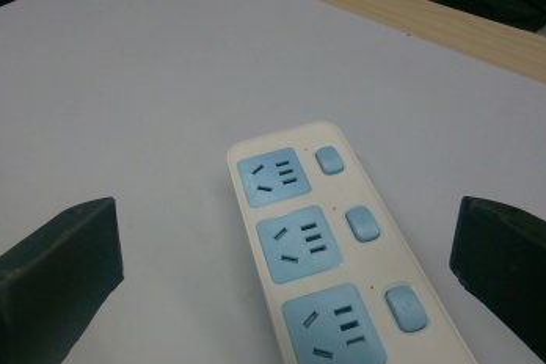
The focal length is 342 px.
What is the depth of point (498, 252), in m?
0.078
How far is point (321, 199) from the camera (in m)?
0.174
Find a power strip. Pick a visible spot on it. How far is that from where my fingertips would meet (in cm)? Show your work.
Where the fingertips would meet: at (282, 214), depth ≈ 11.2 cm
Power strip: at (324, 259), depth ≈ 15.6 cm
Forward = object depth − fingertip depth = 15.6 − 11.2 = 4.4 cm
Right of the fingertips ≈ 2.3 cm
Down from the fingertips ≈ 2.4 cm
Distance = √(forward² + right² + down²) = √(4.4² + 2.3² + 2.4²) = 5.5 cm
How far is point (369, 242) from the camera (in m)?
0.158
